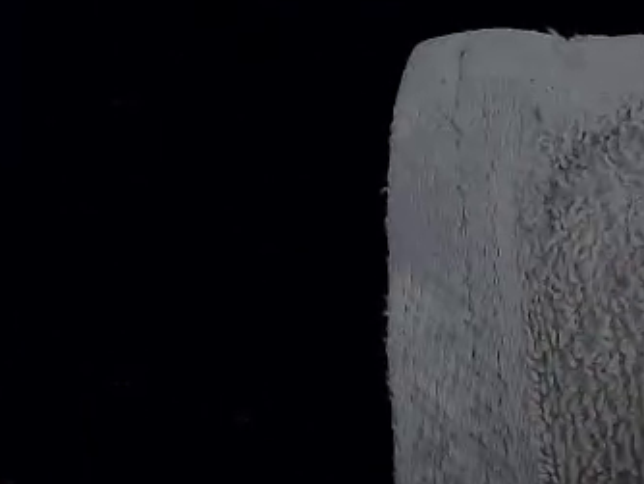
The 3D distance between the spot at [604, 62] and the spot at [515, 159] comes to 2.0 centimeters.
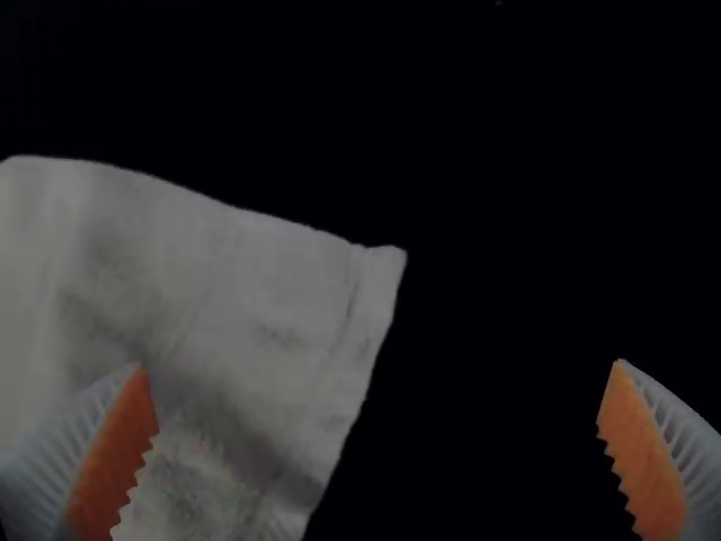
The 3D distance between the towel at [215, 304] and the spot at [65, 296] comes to 7.9 centimeters.
